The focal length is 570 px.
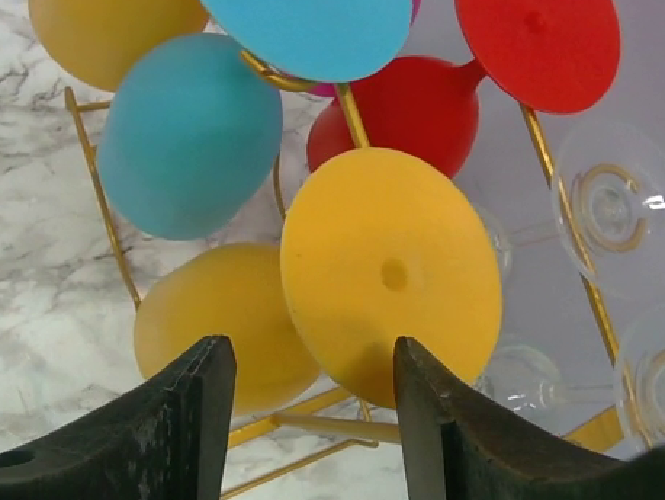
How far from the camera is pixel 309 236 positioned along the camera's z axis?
0.147 metres

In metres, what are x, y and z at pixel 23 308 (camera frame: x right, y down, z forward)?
(-0.233, 0.044, 0.424)

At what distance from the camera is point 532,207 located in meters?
0.474

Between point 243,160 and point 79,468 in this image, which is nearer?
point 79,468

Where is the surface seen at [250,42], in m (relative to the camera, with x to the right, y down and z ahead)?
(-0.022, -0.054, 0.151)

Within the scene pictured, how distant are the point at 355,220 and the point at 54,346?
35.8cm

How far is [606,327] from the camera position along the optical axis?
208 mm

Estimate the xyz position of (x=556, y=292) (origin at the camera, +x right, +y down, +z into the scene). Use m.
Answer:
(0.182, 0.035, 0.461)

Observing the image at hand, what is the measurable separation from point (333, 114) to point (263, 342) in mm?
165

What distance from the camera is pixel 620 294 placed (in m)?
0.207

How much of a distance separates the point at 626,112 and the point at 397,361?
0.327m

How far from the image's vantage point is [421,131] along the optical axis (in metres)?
0.275

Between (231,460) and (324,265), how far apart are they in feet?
1.206

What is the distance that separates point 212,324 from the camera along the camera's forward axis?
0.218 m

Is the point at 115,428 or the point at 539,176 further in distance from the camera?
the point at 539,176

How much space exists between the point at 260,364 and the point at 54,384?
0.919ft

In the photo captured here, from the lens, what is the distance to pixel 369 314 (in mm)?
151

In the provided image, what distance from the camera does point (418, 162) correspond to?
0.172 m

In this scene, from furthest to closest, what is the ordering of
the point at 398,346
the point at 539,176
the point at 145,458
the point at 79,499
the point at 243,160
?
the point at 539,176
the point at 243,160
the point at 398,346
the point at 145,458
the point at 79,499

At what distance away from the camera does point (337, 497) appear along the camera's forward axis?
492mm

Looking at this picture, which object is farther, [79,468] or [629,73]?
[629,73]

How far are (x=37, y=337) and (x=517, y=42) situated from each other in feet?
1.273

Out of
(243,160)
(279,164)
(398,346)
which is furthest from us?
(279,164)
